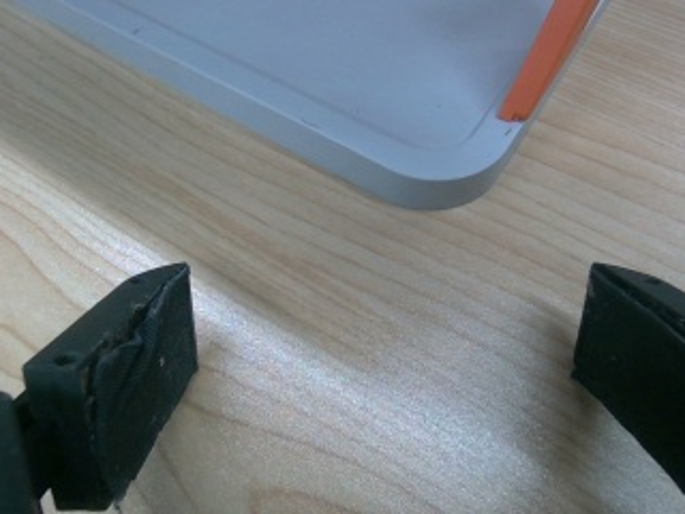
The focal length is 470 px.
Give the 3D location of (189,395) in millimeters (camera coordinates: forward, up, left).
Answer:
(97, -29, 32)

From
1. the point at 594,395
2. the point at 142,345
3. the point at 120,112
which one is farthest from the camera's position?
the point at 120,112

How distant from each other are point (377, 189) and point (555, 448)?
6.9cm

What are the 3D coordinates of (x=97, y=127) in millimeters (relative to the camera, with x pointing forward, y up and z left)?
(133, 37, 70)

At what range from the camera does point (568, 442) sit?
91mm

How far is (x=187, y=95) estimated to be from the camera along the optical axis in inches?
5.41

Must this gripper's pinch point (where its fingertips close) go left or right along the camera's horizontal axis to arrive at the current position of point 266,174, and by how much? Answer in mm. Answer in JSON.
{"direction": "left", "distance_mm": 30}

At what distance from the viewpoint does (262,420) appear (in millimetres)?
94

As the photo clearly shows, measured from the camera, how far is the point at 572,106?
135 millimetres

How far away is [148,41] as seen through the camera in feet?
0.435

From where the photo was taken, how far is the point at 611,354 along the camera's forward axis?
7.6 cm

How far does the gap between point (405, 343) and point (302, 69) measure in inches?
3.22

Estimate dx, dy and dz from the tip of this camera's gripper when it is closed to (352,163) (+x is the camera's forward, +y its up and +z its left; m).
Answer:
(0.004, 0.030, 0.007)

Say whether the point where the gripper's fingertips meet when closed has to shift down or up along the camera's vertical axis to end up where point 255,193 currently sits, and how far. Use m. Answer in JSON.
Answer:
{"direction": "up", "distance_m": 0.023}

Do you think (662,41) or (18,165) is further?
(662,41)

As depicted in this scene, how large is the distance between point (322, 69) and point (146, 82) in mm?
55

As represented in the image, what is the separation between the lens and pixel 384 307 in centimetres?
10.5

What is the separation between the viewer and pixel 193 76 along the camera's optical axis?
0.129 metres

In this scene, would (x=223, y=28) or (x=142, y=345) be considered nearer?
(x=142, y=345)

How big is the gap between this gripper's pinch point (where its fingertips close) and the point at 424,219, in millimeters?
20

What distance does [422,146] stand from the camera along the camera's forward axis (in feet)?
0.382

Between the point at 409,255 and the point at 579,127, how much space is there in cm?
6.6

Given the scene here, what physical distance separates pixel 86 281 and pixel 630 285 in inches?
4.41

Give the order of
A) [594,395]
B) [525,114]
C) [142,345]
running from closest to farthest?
[142,345], [594,395], [525,114]

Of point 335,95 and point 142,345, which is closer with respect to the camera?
point 142,345

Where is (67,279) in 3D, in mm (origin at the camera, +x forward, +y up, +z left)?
(110, -5, 65)
